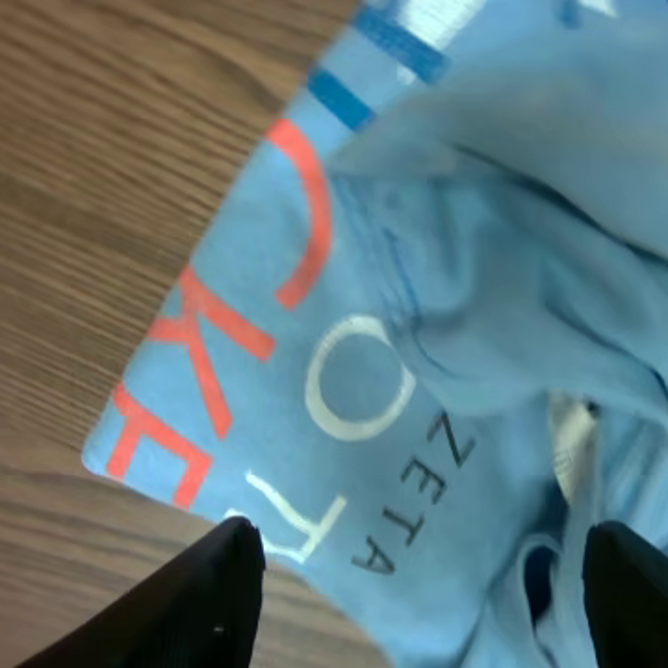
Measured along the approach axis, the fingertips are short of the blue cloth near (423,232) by 9 cm.
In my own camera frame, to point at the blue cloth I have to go up.
